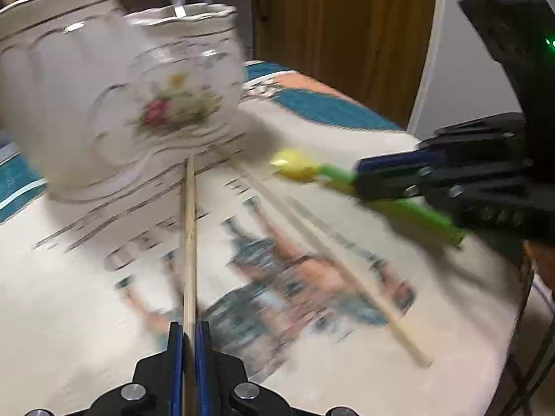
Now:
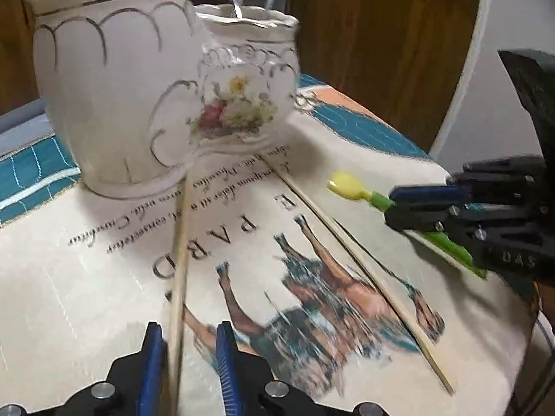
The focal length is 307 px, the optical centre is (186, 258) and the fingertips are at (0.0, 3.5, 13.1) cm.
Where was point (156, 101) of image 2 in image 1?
[90, 108]
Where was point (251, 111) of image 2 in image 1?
[194, 104]
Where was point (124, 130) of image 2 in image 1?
[67, 138]
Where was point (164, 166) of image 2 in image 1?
[112, 166]
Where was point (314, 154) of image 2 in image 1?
[271, 138]
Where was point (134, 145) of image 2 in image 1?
[79, 151]
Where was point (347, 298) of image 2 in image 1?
[300, 274]
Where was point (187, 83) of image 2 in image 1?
[119, 87]
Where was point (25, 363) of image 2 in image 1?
[0, 360]
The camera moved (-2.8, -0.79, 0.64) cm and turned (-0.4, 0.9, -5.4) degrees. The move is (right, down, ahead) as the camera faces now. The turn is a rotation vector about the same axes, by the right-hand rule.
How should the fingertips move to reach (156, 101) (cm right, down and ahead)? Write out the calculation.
In image 1: (90, 108)
Lens distortion: too large to triangulate
Depth by eye ~ 12.6 cm
Right of the camera ~ -1.4 cm
Down from the camera ~ -7.1 cm
From the fingertips = (right, down, depth) - fingertips = (-1.4, -7.1, 12.6) - (0.0, 3.5, 13.1) = (-1.4, -10.6, -0.5) cm
Would closing now pinch that exact spot? no
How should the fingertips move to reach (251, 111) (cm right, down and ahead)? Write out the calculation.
In image 1: (194, 104)
Lens distortion: too large to triangulate
Depth by eye ~ 17.1 cm
Right of the camera ~ 4.0 cm
Down from the camera ~ -9.1 cm
From the fingertips = (right, down, depth) - fingertips = (4.0, -9.1, 17.1) - (0.0, 3.5, 13.1) = (4.0, -12.6, 4.0) cm
Would closing now pinch that exact spot? no
